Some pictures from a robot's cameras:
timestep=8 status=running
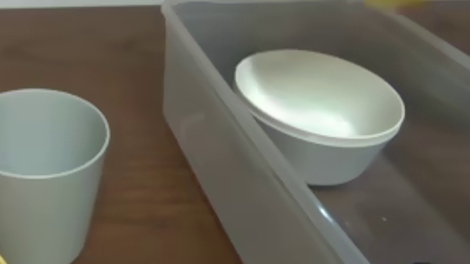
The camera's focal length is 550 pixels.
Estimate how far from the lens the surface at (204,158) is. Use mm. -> 363 mm
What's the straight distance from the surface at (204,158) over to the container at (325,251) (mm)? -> 150 mm
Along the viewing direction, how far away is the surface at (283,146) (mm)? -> 367 mm
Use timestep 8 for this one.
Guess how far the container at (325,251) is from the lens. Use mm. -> 226 mm
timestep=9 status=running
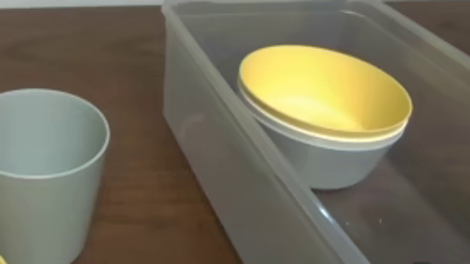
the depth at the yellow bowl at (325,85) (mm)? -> 437 mm
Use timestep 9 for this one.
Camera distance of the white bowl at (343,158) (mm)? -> 374 mm
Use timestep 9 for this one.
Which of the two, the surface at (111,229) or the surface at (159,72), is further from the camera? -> the surface at (159,72)
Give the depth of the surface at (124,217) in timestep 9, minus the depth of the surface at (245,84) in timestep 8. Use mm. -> -66 mm
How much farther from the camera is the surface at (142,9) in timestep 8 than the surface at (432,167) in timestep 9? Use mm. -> 199 mm
